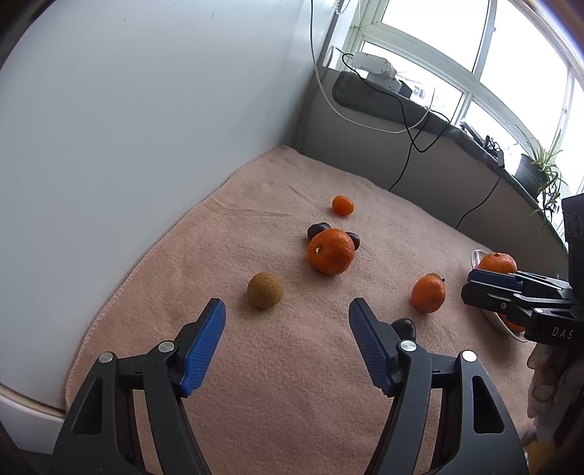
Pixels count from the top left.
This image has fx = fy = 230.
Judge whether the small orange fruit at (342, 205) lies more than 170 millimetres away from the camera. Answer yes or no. yes
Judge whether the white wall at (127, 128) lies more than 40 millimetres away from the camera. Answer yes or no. yes
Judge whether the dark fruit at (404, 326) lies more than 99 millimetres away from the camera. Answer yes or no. yes
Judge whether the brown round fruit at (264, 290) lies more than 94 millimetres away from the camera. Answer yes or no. yes
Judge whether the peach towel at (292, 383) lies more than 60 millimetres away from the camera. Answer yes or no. yes
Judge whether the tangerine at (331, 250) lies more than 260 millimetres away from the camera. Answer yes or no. no
